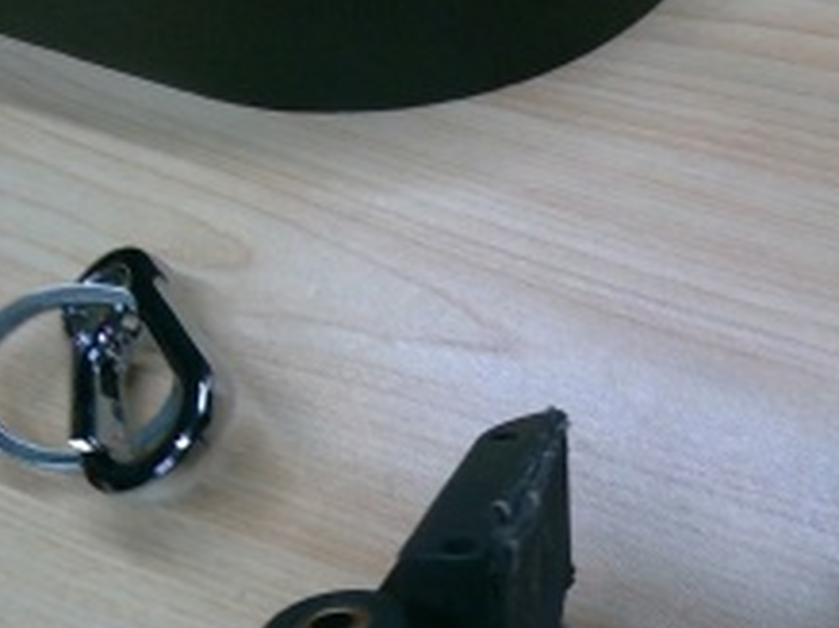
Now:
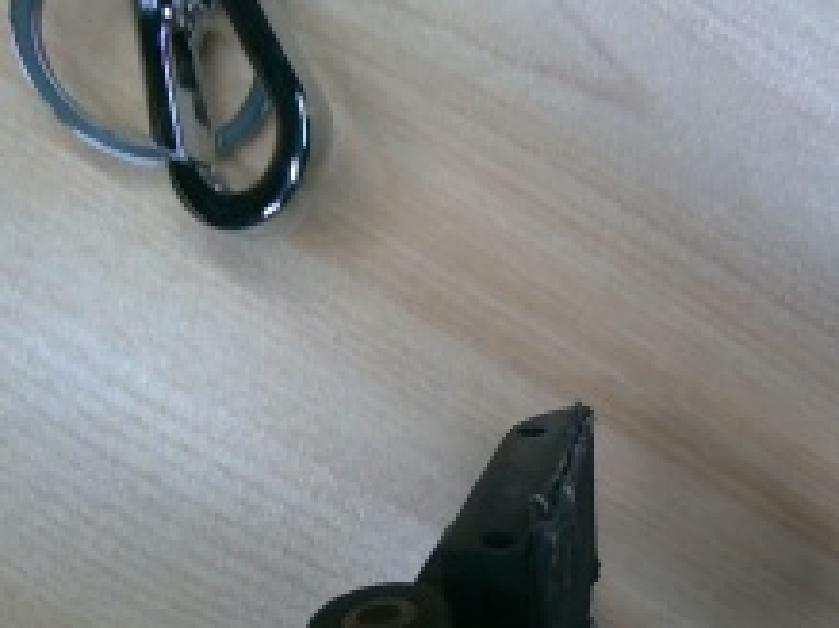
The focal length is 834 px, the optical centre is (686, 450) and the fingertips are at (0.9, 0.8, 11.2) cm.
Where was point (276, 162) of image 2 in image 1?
[176, 423]
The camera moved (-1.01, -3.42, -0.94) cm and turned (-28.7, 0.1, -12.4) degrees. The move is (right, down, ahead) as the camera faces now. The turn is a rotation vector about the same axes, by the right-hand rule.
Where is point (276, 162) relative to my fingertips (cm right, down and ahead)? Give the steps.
Same point in image 1: (176, 423)
Lens distortion: small
With the camera's turn undone = (176, 423) rotated by (28.7, -0.1, 12.4) degrees = (143, -184)
Parallax in y = -184 − 162 = -346 px
Pixels from centre = -184 − 450 = -634 px
Depth = (focal length × move down − pixels from centre × move ahead) ÷ parallax = (834 × (-3.42) − (-634) × (-0.94)) ÷ (-346) = (-2852.28 − 595.96) ÷ (-346) = -3448.24 ÷ (-346) = 10.0 cm
Right of the camera = (x − centre x) × depth ÷ focal length = (276 − 686) × 10.0 ÷ 834 = -4.9 cm
Down from the camera = (y − centre y) × depth ÷ focal length = (162 − 450) × 10.0 ÷ 834 = -3.5 cm
From the fingertips = (right, down, depth) − fingertips = (-4.9, -3.5, 10.0) − (0.9, 0.8, 11.2) = (-5.8, -4.3, -1.2) cm
Would the fingertips close on that exact spot? no
